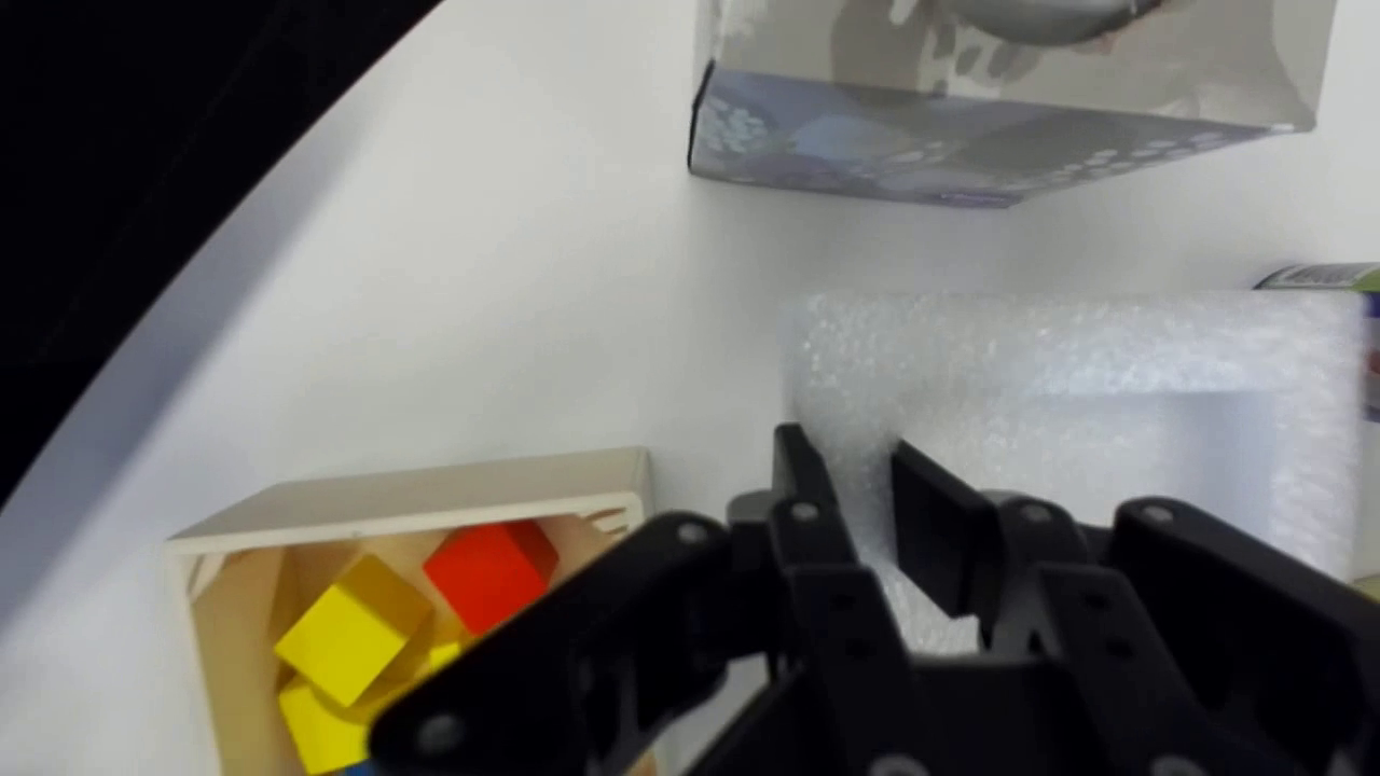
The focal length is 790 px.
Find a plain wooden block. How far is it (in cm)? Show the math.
Location: (371, 610)
Edge pixels: (320, 597), (390, 662)
Size in pixels = √((390 - 320)² + (662 - 597)²) = 96 px
True size ≈ 2.9 cm
Distance from the camera = focal length · true size / size in pixels = 790 · 2.9 / 96 = 23.9 cm
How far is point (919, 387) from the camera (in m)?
0.164
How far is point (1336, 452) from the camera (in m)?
0.171
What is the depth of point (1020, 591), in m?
0.104
